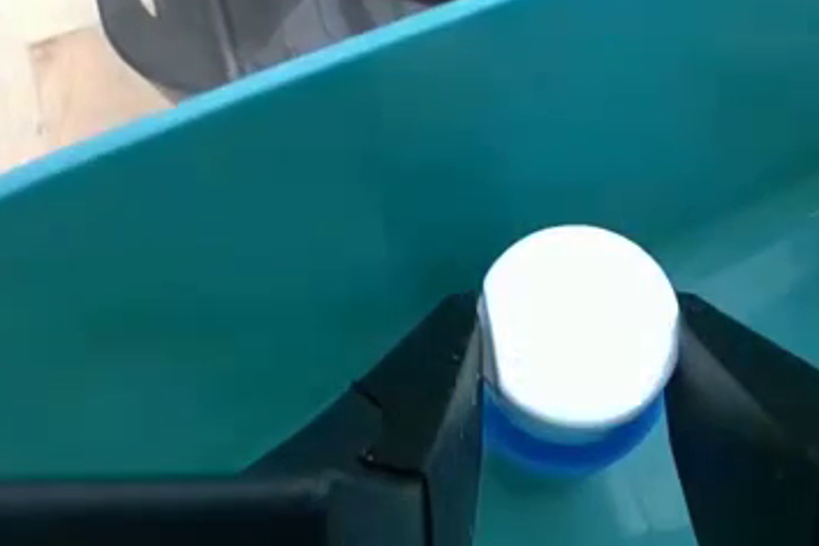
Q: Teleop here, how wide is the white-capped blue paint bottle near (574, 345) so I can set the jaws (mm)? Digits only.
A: 24
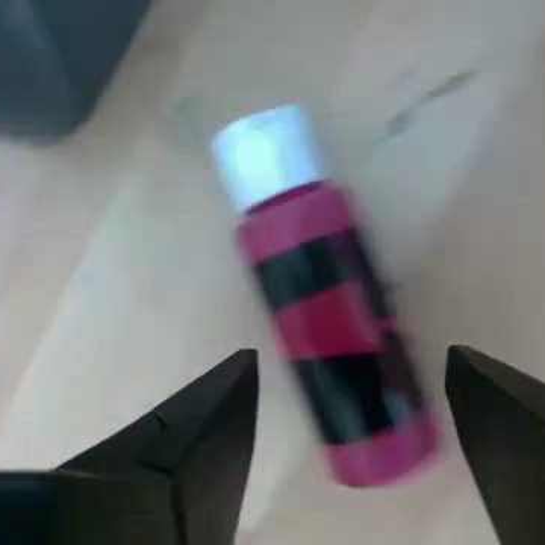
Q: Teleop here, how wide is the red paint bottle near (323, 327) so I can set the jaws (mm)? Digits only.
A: 32
